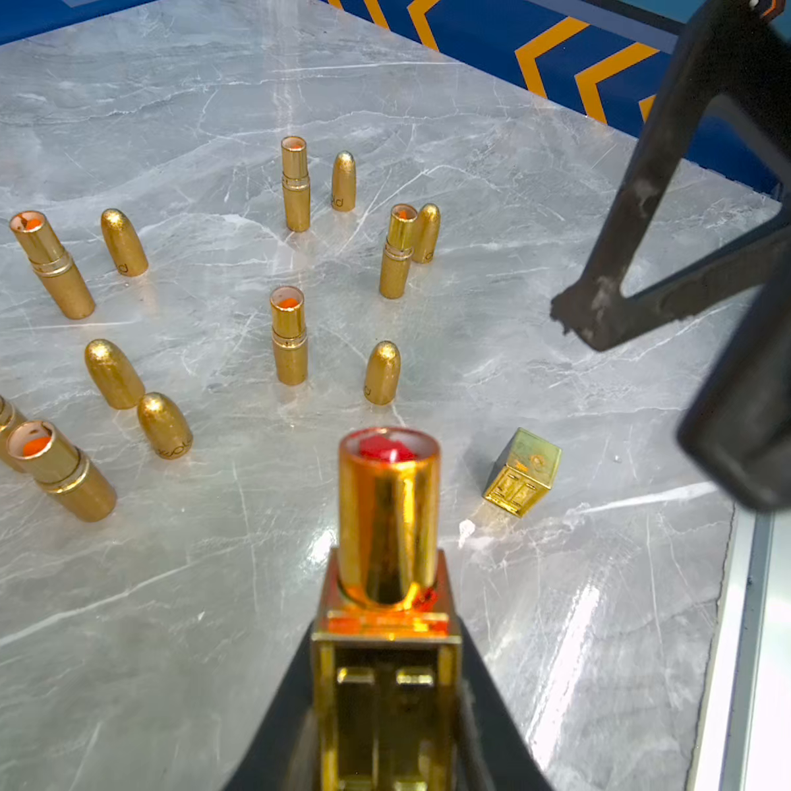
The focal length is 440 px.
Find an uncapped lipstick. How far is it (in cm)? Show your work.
Location: (389, 521)
Endpoints: (319, 609), (454, 609)
Span in pixels = 454 - 319 = 135 px
True span ≈ 2.2 cm
Depth = focal length × true span / span in pixels = 440 × 2.2 / 135 = 7.2 cm
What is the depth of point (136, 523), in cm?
21.0
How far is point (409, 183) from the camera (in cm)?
38.4
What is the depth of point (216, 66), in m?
0.452
